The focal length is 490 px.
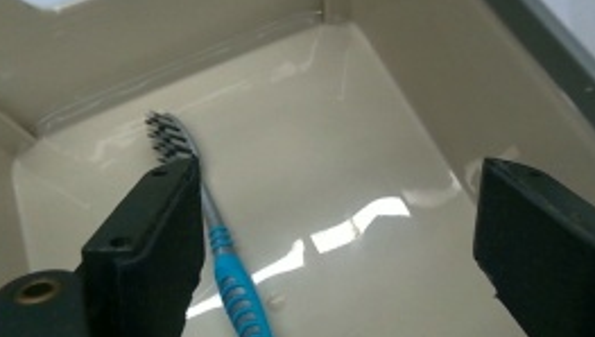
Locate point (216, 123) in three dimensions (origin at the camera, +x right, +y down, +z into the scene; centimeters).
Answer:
(-3.6, -2.0, 21.9)

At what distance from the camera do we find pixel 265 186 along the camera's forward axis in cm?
20.5

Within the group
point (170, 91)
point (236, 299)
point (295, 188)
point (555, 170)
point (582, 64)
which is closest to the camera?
point (582, 64)

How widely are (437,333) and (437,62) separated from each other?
0.098 m

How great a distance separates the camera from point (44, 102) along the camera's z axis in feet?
0.710

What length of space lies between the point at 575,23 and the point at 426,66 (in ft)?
0.308

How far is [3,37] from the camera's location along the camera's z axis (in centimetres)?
18.7

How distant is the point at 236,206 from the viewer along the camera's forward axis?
0.203 metres

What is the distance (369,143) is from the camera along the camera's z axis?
20.9 centimetres

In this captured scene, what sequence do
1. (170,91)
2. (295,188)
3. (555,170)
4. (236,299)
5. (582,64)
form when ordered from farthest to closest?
(170,91)
(295,188)
(236,299)
(555,170)
(582,64)

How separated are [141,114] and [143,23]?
0.041 m

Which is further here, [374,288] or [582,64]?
[374,288]

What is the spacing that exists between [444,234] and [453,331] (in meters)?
0.036

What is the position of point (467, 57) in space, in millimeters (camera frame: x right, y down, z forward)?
(56, -36, 160)

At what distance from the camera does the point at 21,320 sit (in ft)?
0.181

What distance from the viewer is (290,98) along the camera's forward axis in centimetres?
22.1

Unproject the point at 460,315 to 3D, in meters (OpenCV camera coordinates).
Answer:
(0.059, 0.053, 0.179)

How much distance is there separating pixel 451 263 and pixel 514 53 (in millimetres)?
85

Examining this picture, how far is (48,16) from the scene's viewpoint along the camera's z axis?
0.189 meters

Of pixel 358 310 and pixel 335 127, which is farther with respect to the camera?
pixel 335 127

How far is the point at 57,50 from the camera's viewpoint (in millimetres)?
201

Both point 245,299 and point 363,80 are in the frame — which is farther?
point 363,80

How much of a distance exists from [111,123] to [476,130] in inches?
6.17
